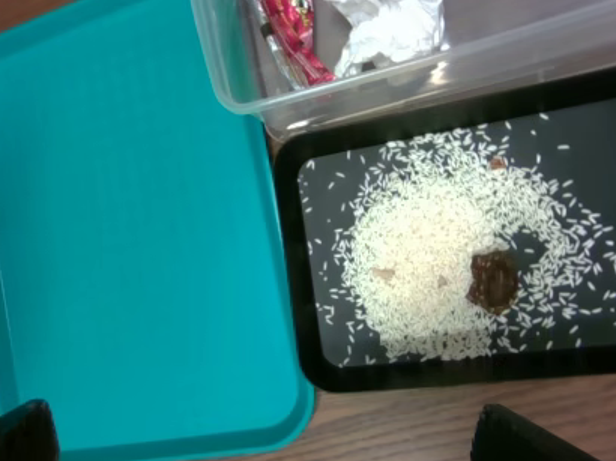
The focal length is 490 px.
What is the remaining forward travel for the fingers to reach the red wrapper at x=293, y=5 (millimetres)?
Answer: 348
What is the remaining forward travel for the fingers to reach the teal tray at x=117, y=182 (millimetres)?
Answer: 351
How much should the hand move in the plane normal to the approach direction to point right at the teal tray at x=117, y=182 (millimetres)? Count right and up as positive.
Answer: [-132, -55]
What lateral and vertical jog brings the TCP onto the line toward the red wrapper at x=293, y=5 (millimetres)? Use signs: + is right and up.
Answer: [22, 88]
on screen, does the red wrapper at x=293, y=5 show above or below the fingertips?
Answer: above
